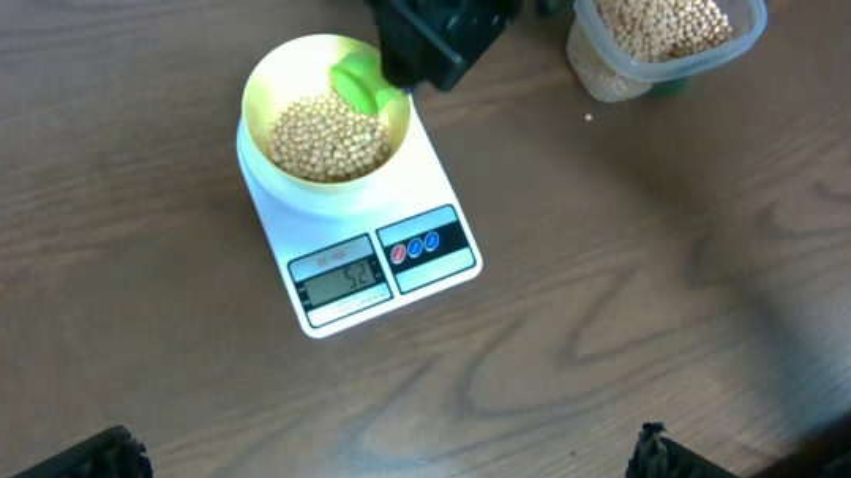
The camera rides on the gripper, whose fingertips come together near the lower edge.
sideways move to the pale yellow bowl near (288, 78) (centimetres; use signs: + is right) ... -7.8
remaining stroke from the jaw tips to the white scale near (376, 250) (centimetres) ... 30.1
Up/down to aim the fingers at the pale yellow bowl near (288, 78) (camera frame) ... up
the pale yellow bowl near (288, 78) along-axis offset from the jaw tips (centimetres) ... 33.7
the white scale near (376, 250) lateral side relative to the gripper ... left
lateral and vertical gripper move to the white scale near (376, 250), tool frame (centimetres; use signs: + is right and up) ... [-1.3, -8.0]
